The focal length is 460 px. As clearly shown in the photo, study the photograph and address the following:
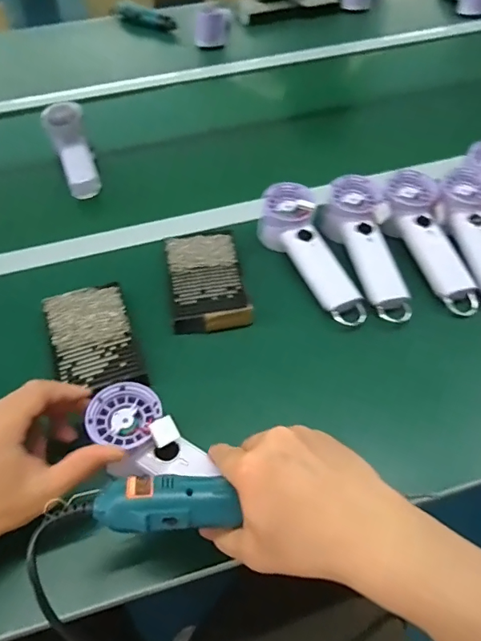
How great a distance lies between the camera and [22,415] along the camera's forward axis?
13.64 inches

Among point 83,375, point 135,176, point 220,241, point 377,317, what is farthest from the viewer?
point 135,176

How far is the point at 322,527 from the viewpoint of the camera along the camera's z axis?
26.8cm

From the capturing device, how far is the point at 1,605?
1.166 feet

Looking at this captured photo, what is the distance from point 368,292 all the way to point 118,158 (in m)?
0.485

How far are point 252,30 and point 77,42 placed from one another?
431mm

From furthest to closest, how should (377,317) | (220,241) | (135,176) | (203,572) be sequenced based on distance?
(135,176), (220,241), (377,317), (203,572)

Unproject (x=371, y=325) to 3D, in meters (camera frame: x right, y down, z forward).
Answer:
(0.146, 0.006, 0.523)

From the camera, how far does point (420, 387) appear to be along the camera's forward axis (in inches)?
21.30

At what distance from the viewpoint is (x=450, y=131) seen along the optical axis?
112.2cm

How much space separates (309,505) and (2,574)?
0.259 m

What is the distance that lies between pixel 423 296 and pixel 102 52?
3.402 feet

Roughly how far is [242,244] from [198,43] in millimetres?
675

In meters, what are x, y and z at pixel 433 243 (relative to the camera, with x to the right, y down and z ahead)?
(0.225, -0.090, 0.552)

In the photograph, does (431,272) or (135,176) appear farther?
(135,176)

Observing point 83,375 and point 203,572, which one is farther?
point 83,375

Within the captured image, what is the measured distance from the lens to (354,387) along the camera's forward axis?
1.795 ft

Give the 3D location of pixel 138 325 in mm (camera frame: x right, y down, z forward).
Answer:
(-126, 7, 562)

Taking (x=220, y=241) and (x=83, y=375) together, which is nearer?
(x=83, y=375)

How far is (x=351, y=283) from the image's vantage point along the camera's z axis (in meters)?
0.524

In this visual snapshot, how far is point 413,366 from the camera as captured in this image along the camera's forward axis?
535mm

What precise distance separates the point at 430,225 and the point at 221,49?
0.756 metres

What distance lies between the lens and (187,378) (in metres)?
0.554
